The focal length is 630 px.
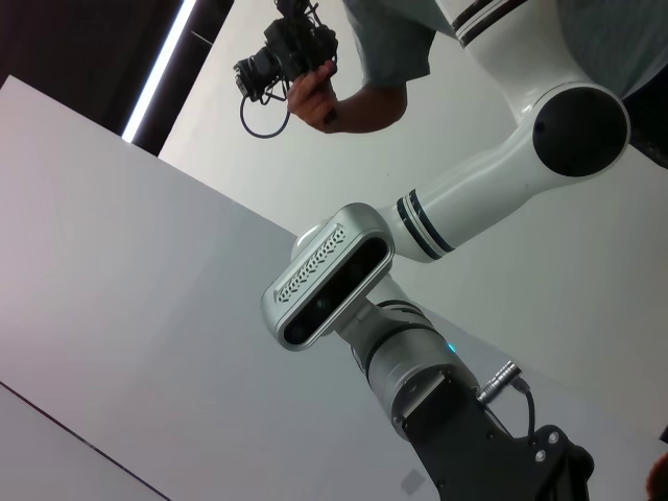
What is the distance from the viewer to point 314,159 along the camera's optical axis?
197.3 cm

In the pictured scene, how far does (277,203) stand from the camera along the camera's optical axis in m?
1.964

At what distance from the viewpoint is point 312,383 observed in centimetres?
91.6

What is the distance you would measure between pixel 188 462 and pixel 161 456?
40mm

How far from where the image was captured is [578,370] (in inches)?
70.82

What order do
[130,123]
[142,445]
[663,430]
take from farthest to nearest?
[130,123] → [663,430] → [142,445]

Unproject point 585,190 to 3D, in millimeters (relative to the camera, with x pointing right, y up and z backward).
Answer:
(740, 180, -1840)

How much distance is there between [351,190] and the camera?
1.941 metres

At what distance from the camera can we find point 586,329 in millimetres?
1805

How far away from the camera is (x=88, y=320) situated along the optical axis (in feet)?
3.139

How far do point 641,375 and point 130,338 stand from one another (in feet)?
4.755

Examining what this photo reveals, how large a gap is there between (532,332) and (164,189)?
3.983 ft

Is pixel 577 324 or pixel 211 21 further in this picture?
pixel 211 21

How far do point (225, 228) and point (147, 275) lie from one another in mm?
137

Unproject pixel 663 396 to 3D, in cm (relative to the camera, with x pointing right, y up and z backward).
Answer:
(93.0, -39.6, -177.6)

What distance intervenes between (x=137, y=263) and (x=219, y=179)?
1059 millimetres

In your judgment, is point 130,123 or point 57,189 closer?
point 57,189

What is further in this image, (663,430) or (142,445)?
(663,430)

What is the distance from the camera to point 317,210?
1.943 meters

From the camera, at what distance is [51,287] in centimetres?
97.3

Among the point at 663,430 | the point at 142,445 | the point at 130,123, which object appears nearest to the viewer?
the point at 142,445

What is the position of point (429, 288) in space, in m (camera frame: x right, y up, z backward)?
(0.300, -0.104, -1.862)

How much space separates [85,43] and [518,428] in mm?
2832
